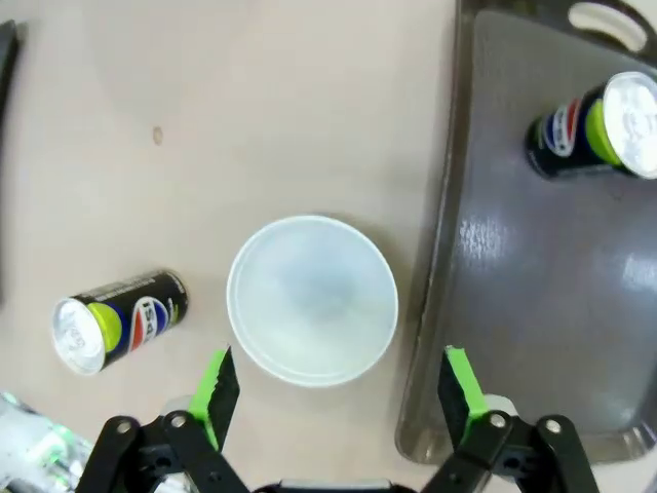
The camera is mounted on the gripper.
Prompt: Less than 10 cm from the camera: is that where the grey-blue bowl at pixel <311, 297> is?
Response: no

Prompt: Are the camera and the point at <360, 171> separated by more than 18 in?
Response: no

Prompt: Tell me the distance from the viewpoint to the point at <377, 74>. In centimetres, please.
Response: 25.4 cm

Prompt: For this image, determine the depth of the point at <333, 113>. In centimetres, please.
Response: 26.3 cm

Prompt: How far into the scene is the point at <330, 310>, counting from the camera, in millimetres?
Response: 284 mm

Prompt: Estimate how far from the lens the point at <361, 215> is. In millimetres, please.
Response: 271 mm

